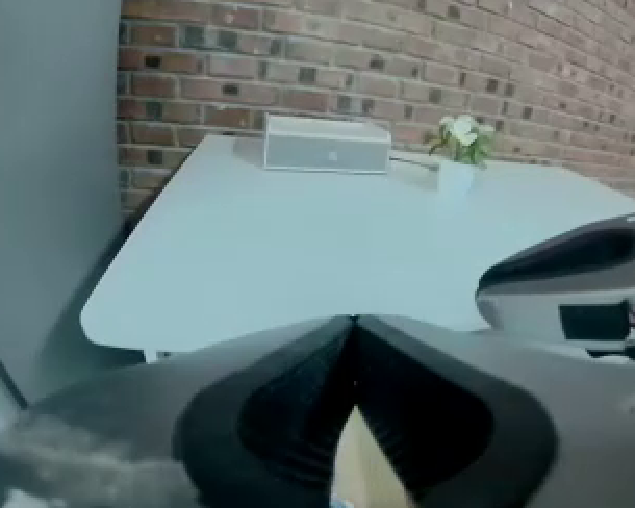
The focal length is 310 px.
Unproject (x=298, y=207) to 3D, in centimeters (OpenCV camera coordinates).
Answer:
(-2.7, -6.5, 44.6)

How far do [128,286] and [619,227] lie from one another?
0.36 metres

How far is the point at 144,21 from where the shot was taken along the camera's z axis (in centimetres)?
51.6

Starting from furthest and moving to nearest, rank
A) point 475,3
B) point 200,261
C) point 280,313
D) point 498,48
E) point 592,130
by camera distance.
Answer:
point 592,130 > point 498,48 > point 475,3 > point 200,261 > point 280,313

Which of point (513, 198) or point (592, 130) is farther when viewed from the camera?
point (592, 130)

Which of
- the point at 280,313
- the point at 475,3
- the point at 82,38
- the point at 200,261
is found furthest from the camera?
the point at 475,3

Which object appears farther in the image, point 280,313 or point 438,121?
point 438,121

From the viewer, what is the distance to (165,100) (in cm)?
62.9

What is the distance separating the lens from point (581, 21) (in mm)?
628

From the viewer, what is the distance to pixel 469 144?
1.550ft

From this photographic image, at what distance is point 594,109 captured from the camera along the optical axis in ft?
2.73

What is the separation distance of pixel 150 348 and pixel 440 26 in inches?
33.77

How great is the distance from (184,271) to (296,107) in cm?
53.4

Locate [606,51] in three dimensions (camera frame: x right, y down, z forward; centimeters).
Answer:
(106.7, -65.7, 69.9)

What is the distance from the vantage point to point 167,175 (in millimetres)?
734

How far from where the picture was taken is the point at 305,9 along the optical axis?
1.810 ft

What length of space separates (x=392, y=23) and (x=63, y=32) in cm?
67.7

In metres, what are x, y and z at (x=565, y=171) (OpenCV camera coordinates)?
(0.848, -0.230, 0.866)

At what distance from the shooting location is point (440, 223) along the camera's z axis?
457 millimetres

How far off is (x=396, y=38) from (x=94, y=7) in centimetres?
65.3

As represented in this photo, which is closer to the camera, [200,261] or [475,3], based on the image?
[200,261]

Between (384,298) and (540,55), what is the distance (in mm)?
951

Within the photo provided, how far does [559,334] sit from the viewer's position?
5.19 inches
